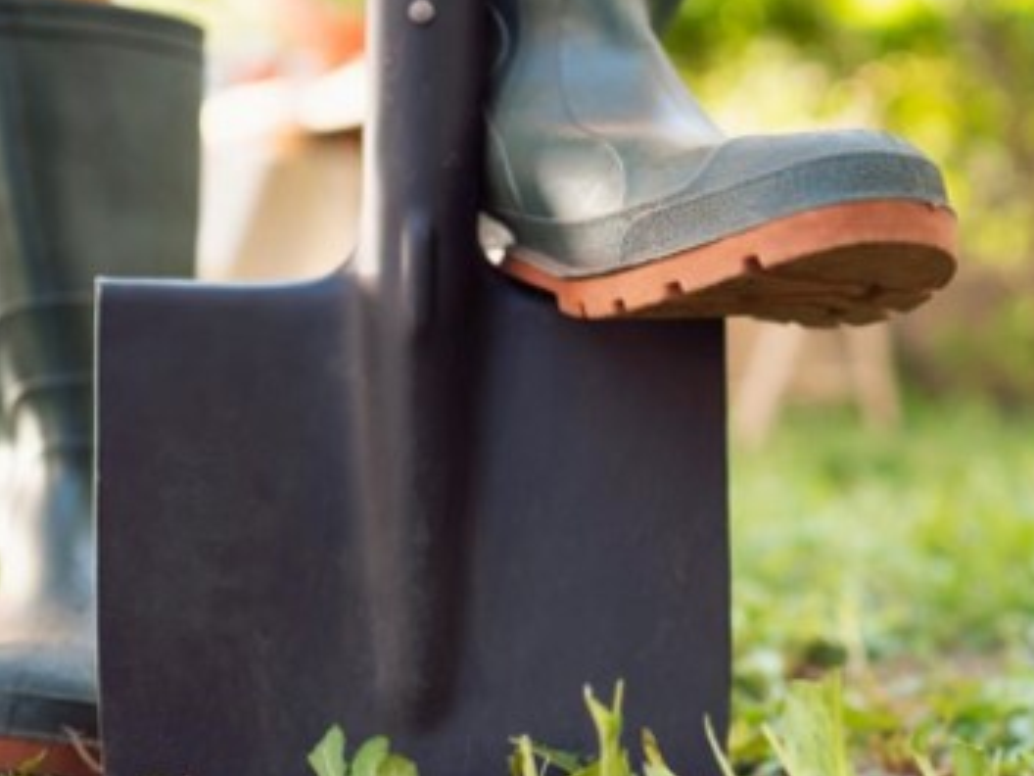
depth reading for the rubber boot @ column 13, row 321: 1033 millimeters
distance from camera to the boot sole @ column 779, row 271: 849 millimeters
